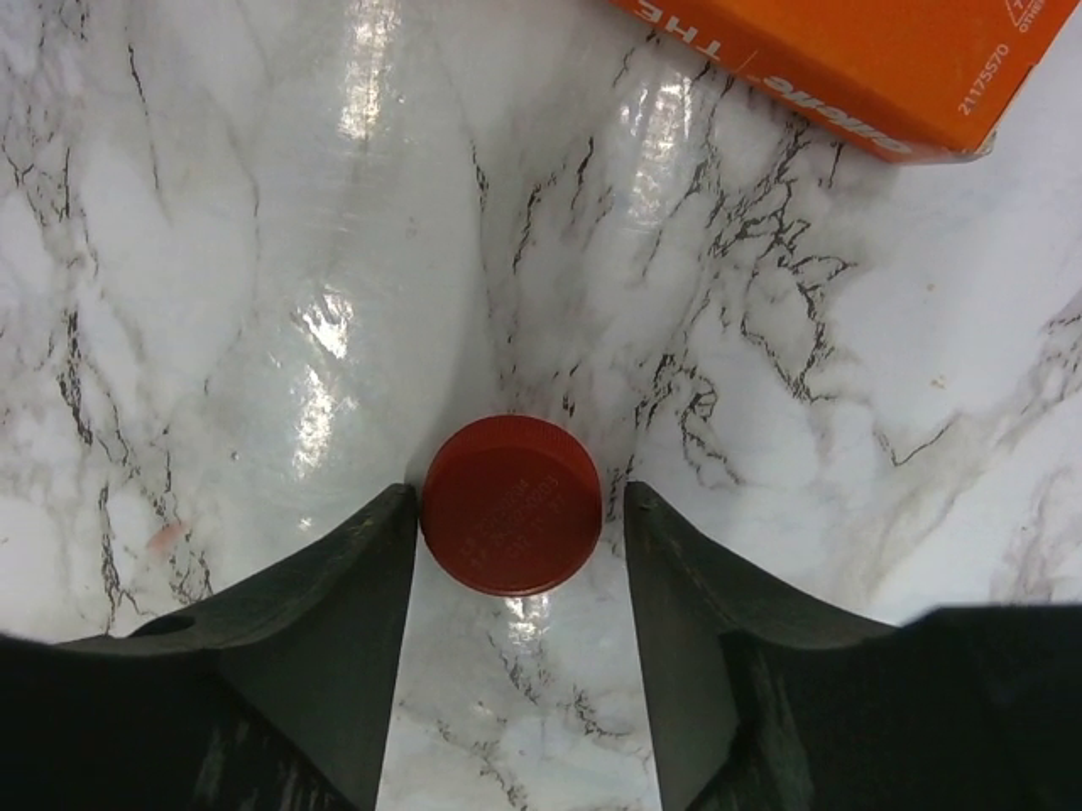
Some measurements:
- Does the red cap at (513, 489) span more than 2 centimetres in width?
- Yep.
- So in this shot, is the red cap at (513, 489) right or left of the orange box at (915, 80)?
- Left.
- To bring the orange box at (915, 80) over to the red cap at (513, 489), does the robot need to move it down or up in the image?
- Down.
